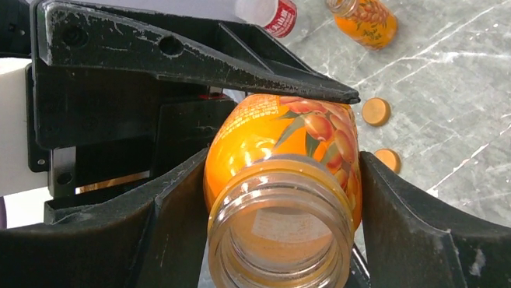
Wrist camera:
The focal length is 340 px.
Q: Which way does the orange bottle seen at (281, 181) need to move relative to the camera to reach the gold-orange cap seen at (376, 110), farther or closer?
A: Farther
Q: The red label is fixed in place. Closer to the camera or farther from it: which way does the orange bottle have to go to reach it?
A: Farther
Q: Which side should the gripper move toward to increase its distance from the red label?
A: Right
